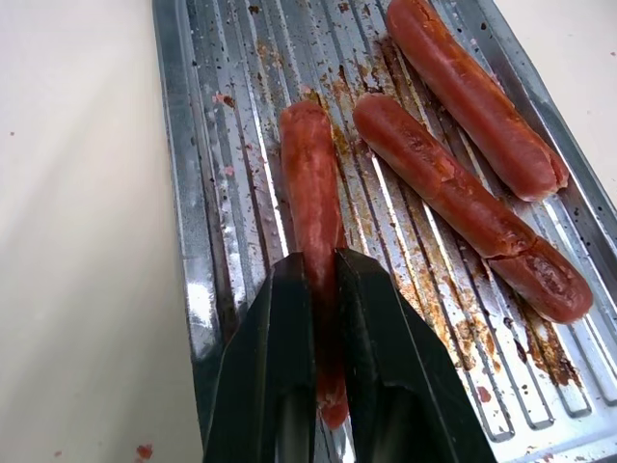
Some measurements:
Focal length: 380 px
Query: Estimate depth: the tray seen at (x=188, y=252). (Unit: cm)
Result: 10.6cm.
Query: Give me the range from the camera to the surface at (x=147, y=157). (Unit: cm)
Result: 12.8cm.
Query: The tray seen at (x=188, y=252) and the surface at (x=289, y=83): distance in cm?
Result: 7.3cm.
